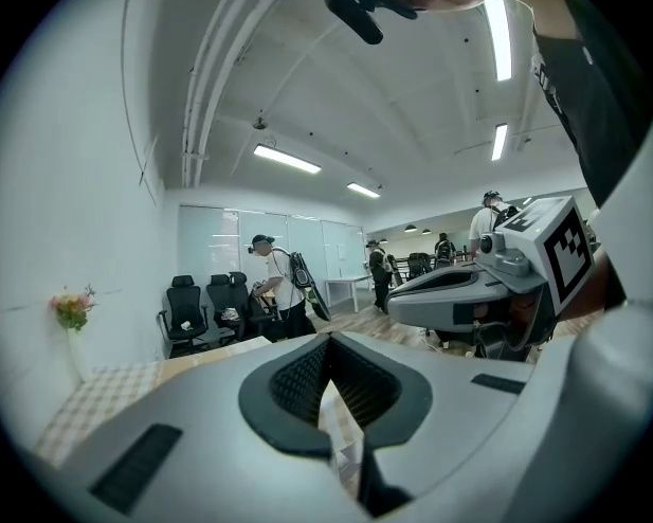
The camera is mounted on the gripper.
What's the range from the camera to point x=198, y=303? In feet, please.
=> The camera sees point x=198, y=303 at a depth of 6.5ft.
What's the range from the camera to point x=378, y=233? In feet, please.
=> The camera sees point x=378, y=233 at a depth of 18.2ft.
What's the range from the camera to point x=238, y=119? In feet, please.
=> The camera sees point x=238, y=119 at a depth of 5.7ft.
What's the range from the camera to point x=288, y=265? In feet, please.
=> The camera sees point x=288, y=265 at a depth of 5.5ft.
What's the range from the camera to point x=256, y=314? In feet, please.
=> The camera sees point x=256, y=314 at a depth of 5.5ft.
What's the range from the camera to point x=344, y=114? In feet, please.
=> The camera sees point x=344, y=114 at a depth of 7.3ft.
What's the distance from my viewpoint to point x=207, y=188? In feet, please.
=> The camera is separated from point x=207, y=188 by 7.5ft.
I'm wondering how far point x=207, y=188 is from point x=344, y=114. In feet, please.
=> The 3D distance between point x=344, y=114 and point x=207, y=188 comes to 9.1ft.
